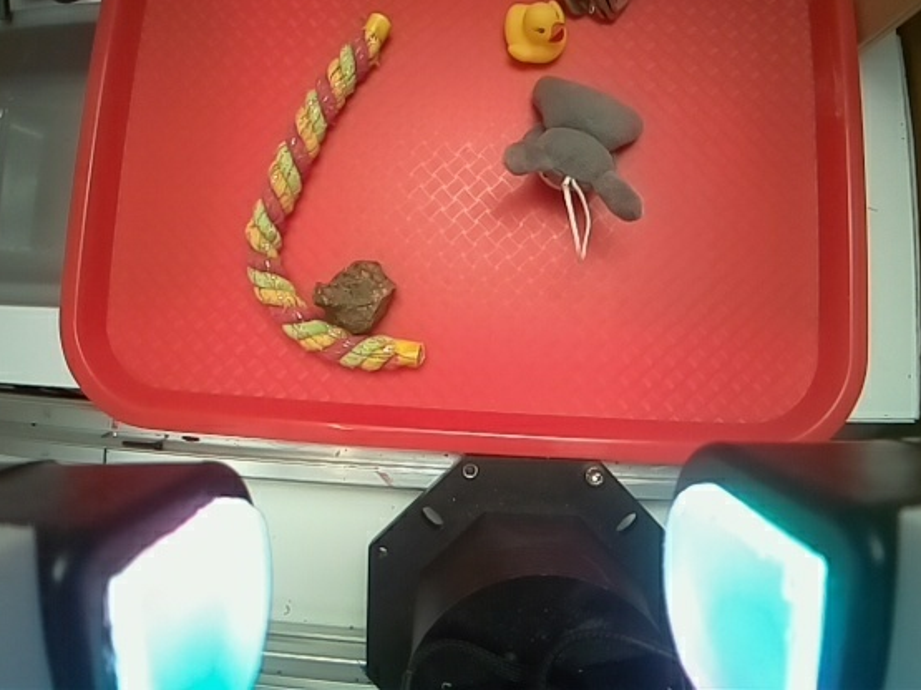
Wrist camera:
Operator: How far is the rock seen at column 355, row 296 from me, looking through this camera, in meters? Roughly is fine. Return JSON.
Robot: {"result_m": 0.26}
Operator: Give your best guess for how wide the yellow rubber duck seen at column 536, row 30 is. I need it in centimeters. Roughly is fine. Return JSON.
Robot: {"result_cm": 3}
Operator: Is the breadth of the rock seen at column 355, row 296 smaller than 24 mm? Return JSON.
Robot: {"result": false}
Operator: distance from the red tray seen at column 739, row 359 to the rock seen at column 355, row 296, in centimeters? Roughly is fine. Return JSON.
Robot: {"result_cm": 20}
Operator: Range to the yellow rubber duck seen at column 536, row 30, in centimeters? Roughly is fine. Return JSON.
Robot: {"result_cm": 28}
